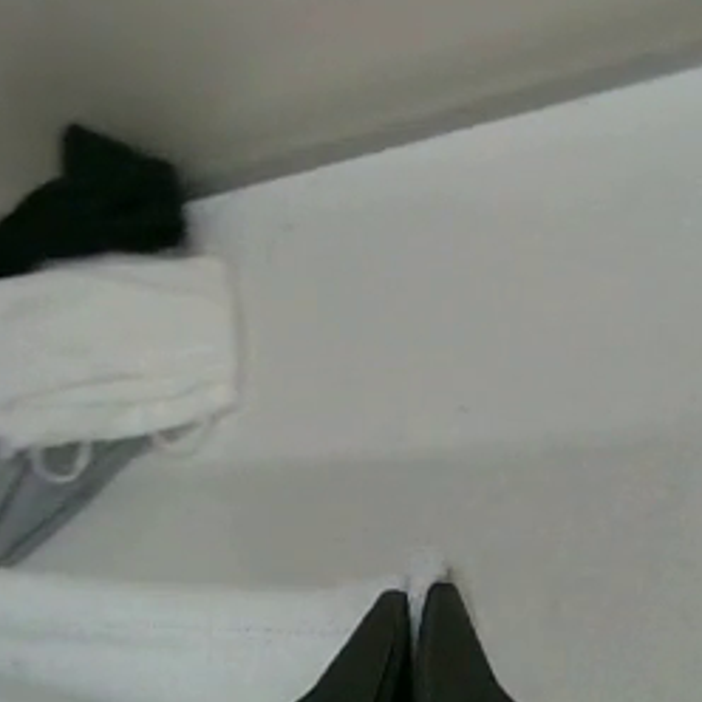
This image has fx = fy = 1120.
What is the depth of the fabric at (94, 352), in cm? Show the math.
Physical size ≈ 11.7 cm
Endpoints: (83, 264), (105, 438)
Apparent size = sqrt((105 - 83)^2 + (438 - 264)^2) = 175 px
Distance from the camera = focal length * physical size / apparent size = 1120 * 11.7 / 175 = 74.9 cm
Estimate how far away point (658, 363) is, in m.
0.556
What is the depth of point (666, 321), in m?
0.564
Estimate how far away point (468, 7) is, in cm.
64.5
